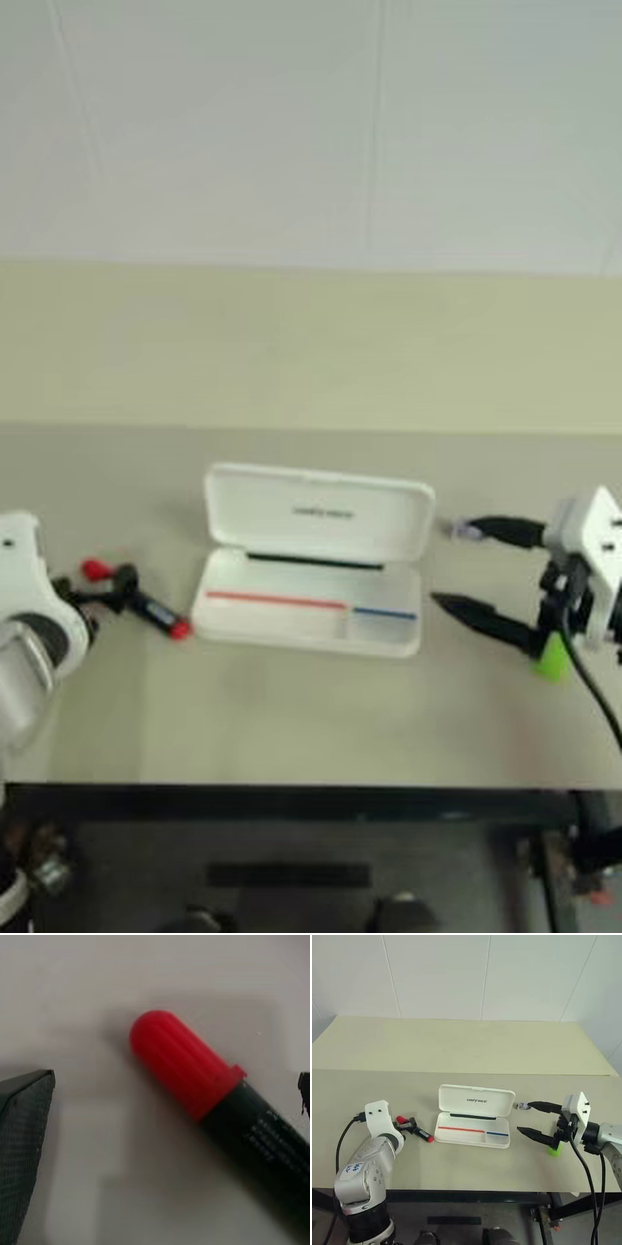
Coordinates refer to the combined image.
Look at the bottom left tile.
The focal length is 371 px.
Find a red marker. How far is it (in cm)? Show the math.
Location: (217, 1095)
Edge pixels: (234, 1161), (282, 1117)
Size in pixels = √((282 − 234)² + (1161 − 1117)²) = 65 px
Real size ≈ 1.7 cm
Depth = focal length × real size ÷ size in pixels = 371 × 1.7 ÷ 65 = 9.7 cm
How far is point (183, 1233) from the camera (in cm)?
9.2
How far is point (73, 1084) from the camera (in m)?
0.105
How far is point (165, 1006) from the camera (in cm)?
11.4
